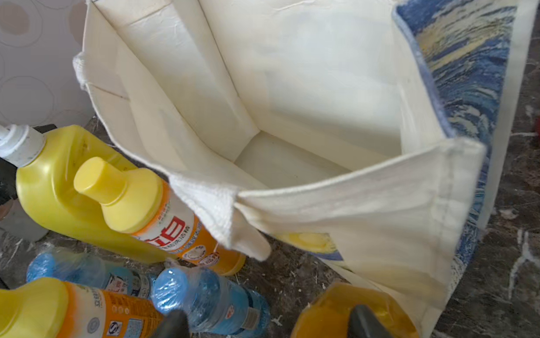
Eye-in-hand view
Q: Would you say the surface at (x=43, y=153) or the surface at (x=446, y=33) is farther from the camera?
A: the surface at (x=43, y=153)
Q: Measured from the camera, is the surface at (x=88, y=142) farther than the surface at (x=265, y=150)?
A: no
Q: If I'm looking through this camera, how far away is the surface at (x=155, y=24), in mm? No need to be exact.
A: 283 mm
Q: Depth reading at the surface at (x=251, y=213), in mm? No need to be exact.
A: 126 mm
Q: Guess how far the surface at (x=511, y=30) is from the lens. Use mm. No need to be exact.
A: 159 mm
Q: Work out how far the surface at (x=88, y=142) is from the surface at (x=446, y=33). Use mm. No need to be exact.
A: 330 mm
